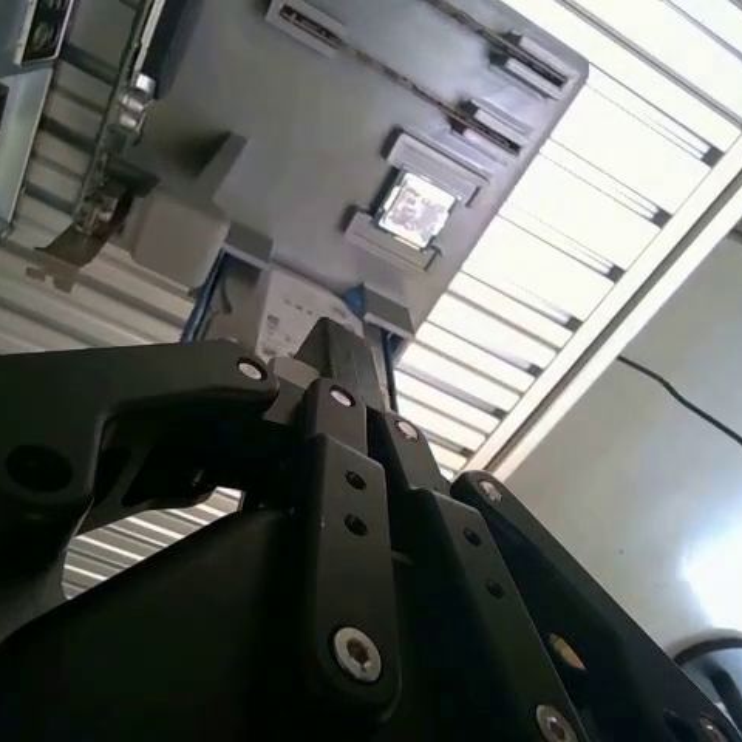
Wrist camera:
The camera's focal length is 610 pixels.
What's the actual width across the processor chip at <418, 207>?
3.5 cm
